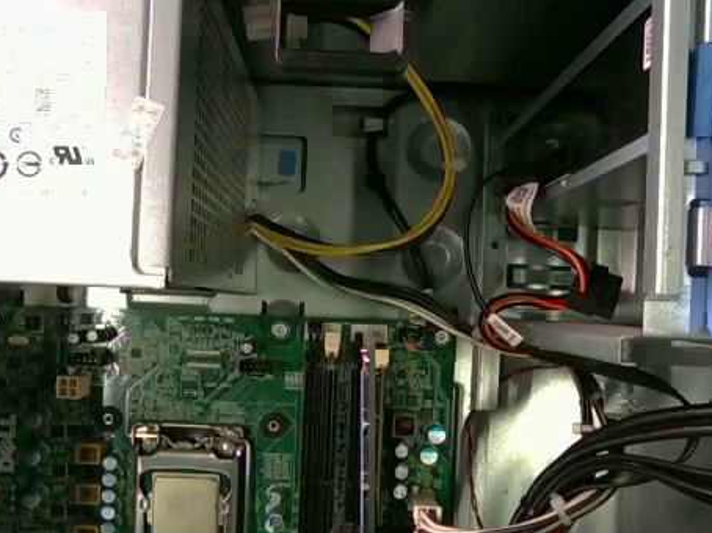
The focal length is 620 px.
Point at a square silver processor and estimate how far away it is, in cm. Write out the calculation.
Pixel: (184, 518)
Opposite edges: (151, 510), (220, 510)
Size in pixels = 220 - 151 = 69 px
True size: about 3.0 cm
Depth = focal length * true size / size in pixels = 620 * 3.0 / 69 = 27.0 cm
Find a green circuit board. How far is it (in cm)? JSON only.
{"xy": [38, 464], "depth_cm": 28.0}
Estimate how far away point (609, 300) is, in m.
0.203
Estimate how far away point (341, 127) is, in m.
0.290
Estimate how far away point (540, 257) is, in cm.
28.4
